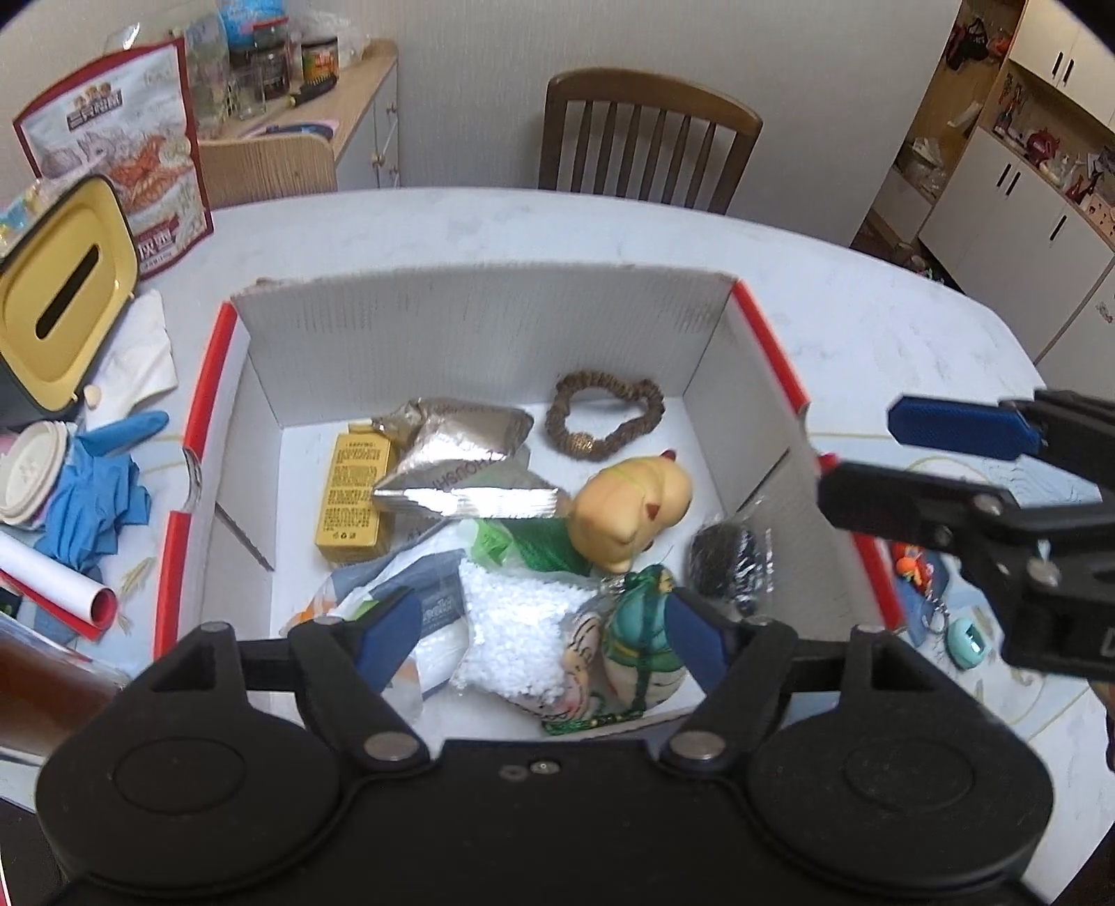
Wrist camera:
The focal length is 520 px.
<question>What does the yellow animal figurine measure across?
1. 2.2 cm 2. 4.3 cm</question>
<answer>2</answer>
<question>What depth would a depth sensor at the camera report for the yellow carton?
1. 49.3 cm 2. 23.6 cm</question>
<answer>2</answer>
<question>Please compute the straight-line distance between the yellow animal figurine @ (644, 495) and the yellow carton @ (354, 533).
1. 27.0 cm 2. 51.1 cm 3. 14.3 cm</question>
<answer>3</answer>
